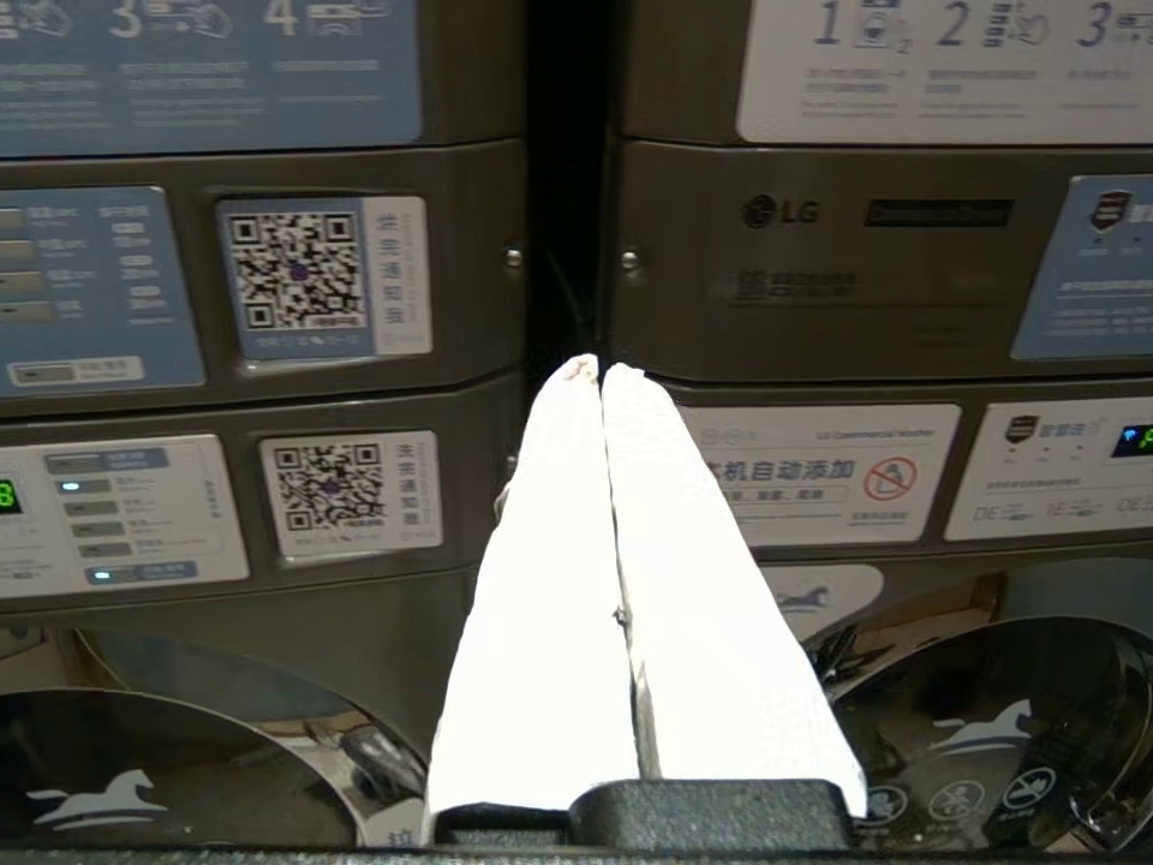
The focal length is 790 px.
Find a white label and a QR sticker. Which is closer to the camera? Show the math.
White label: at (829, 472), depth ≈ 49.0 cm
QR sticker: at (294, 254), depth ≈ 39.7 cm
Depths: 39.7 < 49.0
Closer to the camera: QR sticker
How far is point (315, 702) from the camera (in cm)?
56.8
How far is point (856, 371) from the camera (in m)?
0.454
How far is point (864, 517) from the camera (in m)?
0.510
